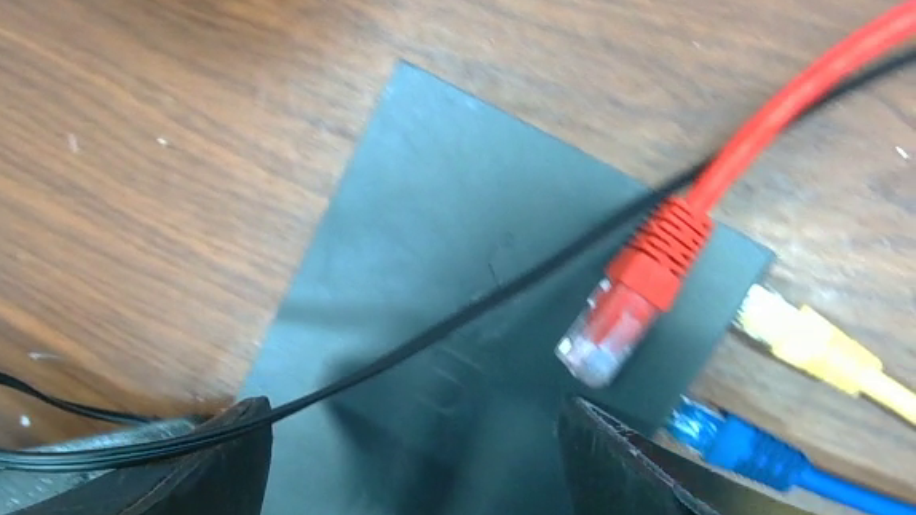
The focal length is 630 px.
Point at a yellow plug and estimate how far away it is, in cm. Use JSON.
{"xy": [805, 343], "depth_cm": 15.3}
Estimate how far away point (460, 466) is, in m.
0.161
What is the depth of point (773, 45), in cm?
15.3
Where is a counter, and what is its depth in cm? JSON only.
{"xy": [88, 120], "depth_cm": 20.9}
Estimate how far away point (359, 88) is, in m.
0.183
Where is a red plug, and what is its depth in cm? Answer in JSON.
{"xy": [629, 302], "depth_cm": 13.6}
